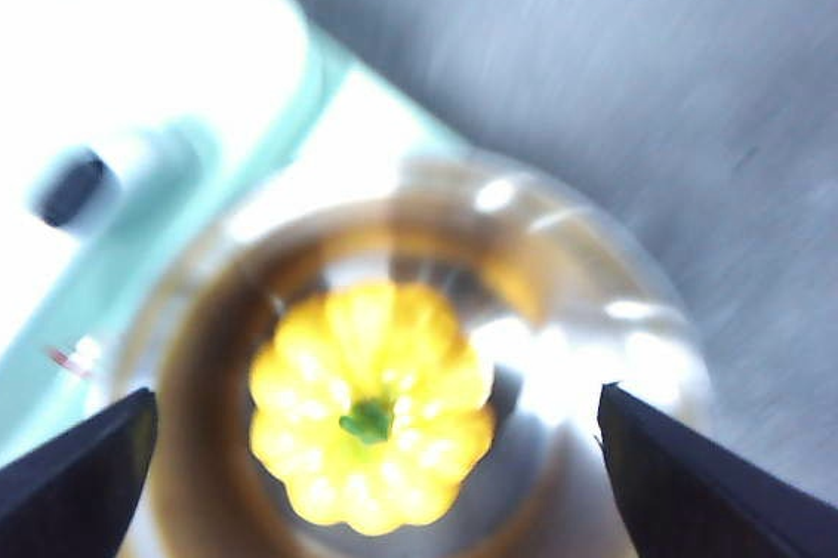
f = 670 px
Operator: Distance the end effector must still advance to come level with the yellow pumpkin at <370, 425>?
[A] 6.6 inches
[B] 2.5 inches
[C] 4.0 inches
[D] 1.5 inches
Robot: B
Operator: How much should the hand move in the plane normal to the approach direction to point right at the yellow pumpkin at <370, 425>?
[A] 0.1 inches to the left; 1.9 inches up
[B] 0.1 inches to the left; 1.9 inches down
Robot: B
